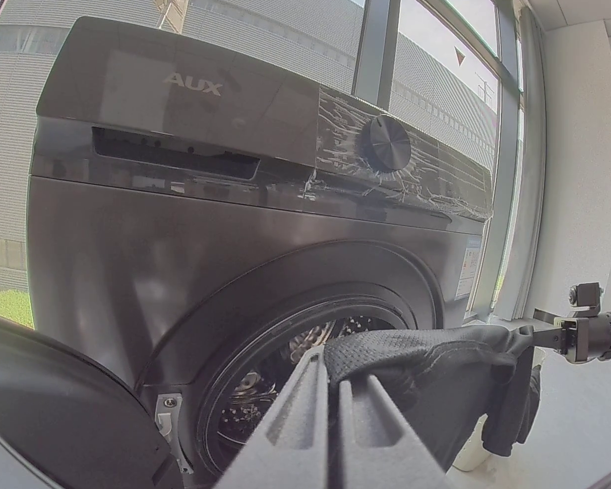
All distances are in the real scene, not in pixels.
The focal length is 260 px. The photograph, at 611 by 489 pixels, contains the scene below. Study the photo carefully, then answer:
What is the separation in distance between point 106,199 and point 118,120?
0.054m

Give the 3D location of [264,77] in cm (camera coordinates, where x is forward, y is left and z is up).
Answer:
(18.1, 3.5, 13.3)

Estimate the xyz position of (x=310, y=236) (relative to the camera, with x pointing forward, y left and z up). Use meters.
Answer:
(0.230, -0.004, 0.007)

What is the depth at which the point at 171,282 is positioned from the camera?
0.185m

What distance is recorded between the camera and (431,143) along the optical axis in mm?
288

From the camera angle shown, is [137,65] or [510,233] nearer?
[137,65]

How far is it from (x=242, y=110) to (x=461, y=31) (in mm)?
1946

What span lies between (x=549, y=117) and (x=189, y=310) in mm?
2871

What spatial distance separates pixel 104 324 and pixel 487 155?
218.0 centimetres

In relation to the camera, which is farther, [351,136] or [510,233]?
[510,233]

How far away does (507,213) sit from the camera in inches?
68.62

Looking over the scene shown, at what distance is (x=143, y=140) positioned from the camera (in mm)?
152

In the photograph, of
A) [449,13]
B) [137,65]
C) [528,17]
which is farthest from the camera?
[528,17]

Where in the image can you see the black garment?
[415,359]

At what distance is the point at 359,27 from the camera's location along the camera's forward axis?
0.919 metres

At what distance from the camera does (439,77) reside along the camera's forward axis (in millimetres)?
1193

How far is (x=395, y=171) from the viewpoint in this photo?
0.253 meters

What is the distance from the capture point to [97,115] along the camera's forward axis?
12.7cm
